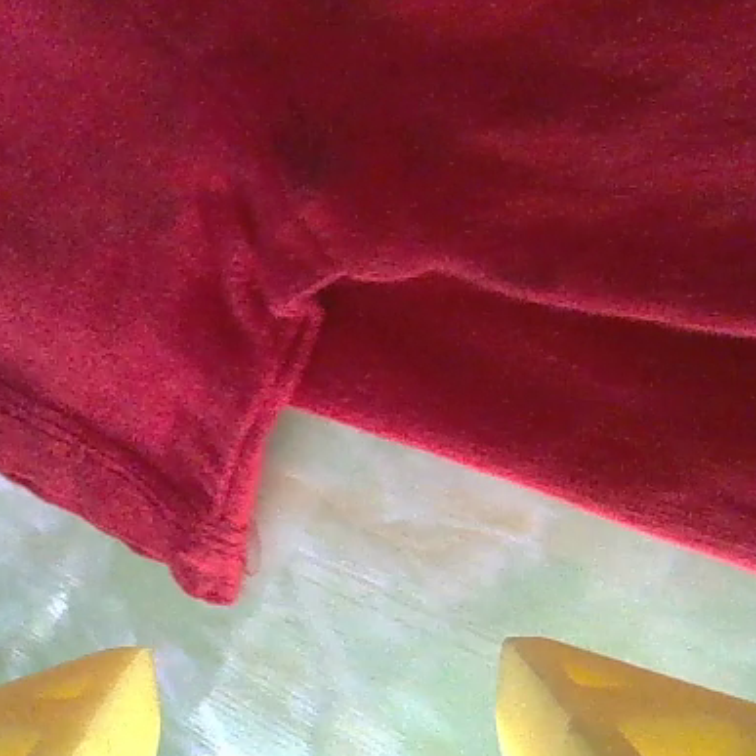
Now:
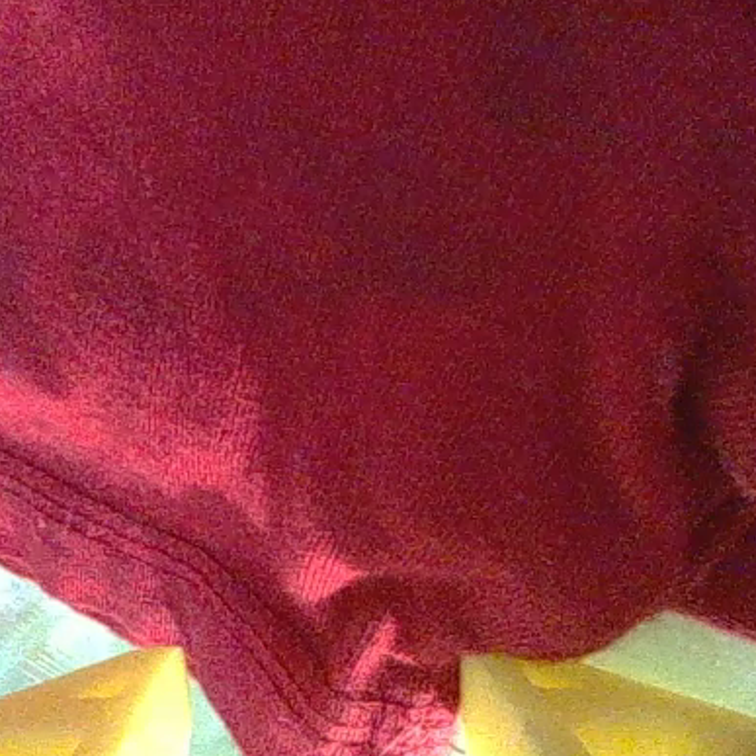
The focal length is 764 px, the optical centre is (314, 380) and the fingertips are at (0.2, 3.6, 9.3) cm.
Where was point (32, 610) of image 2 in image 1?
out of view
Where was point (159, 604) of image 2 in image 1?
[62, 460]
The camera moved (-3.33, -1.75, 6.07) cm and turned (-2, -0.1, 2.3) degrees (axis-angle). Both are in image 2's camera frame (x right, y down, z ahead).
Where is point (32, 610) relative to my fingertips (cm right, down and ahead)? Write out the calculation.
Same point in image 1: out of view, so can't triangulate
Estimated depth ≈ 14.5 cm
Right of the camera = (x - centre x) · depth / focal length = (32 - 314) · 14.5 / 764 = -5.4 cm
Down from the camera = (y - centre y) · depth / focal length = (610 - 380) · 14.5 / 764 = 4.4 cm
From the fingertips = (right, down, depth) - fingertips = (-5.4, 4.4, 14.5) - (0.2, 3.6, 9.3) = (-5.6, 0.8, 5.2) cm
Between the fingers? no
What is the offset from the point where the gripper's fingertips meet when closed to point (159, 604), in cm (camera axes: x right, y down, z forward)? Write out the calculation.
Same point in image 1: (62, 460)
Lens distortion: small
With the camera's turn undone = (62, 460) rotated by (2, 0.1, -2.3) degrees = (67, 443)
Parallax in y = 443 - 604 = -161 px
Pixels from centre = 443 - 380 = 63 px
Depth = (focal length · move down - pixels from centre · move ahead) / parallax = (764 · (-1.75) - 63 · 6.07) / (-161) = (-1337 - 382.41) / (-161) = -1719.41 / (-161) = 10.7 cm
Right of the camera = (x - centre x) · depth / focal length = (159 - 314) · 10.7 / 764 = -2.2 cm
Down from the camera = (y - centre y) · depth / focal length = (604 - 380) · 10.7 / 764 = 3.1 cm
From the fingertips = (right, down, depth) - fingertips = (-2.2, 3.1, 10.7) - (0.2, 3.6, 9.3) = (-2.4, -0.5, 1.4) cm
Between the fingers? maybe
